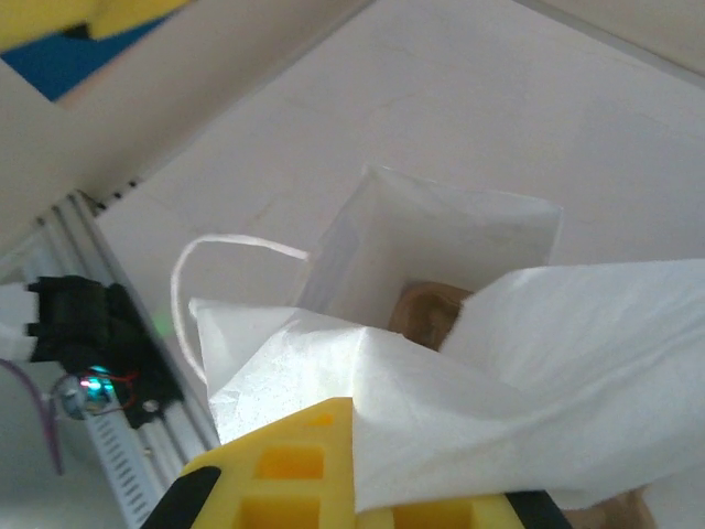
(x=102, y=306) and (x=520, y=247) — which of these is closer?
(x=520, y=247)

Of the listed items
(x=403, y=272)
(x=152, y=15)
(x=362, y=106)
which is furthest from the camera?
(x=362, y=106)

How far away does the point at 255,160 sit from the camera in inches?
25.12

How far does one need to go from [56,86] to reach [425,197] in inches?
22.87

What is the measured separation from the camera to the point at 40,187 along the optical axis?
657 mm

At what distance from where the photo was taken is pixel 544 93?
0.57m

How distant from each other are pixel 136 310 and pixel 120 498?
8.84 inches

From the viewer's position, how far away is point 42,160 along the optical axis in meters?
0.63

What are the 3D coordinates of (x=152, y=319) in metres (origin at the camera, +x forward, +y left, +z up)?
(0.565, 0.259, -0.071)

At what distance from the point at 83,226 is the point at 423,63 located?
574mm

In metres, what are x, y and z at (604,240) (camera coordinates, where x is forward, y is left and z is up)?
(0.474, -0.280, 0.026)

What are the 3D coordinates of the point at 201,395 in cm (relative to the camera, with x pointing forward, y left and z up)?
(50.6, 17.5, -15.3)

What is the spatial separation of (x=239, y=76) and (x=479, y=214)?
63.9 cm

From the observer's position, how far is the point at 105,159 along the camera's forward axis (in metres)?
0.69

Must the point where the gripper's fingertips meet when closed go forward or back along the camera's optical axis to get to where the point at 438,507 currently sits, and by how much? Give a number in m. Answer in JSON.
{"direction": "back", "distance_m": 0.035}

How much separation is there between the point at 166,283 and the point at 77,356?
158mm

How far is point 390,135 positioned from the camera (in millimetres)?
602

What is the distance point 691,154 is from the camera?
1.615 feet

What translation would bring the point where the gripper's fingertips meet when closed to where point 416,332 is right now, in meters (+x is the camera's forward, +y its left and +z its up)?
(0.328, -0.063, -0.032)

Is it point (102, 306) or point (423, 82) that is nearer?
point (102, 306)

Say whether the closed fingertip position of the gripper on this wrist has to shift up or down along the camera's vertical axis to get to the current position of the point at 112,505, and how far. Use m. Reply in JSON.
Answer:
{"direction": "down", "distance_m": 0.237}

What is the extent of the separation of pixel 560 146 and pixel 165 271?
0.54 m

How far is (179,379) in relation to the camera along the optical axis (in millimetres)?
521

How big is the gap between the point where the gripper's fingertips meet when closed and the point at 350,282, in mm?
205

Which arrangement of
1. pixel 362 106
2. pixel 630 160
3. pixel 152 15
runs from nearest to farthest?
1. pixel 152 15
2. pixel 630 160
3. pixel 362 106

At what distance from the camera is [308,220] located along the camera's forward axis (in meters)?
0.57

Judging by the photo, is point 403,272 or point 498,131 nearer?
point 403,272
